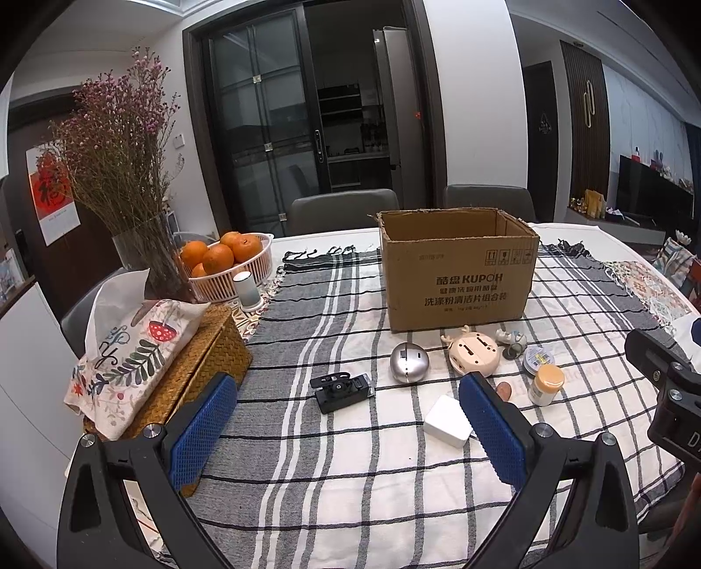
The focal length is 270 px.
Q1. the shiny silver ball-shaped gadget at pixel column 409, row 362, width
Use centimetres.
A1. 5.2

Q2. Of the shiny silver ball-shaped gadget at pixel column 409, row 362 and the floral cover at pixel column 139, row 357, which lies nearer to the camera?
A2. floral cover

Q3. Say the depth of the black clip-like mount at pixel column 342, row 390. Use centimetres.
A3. 30.3

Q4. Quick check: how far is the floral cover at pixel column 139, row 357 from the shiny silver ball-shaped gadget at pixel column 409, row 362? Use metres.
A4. 0.324

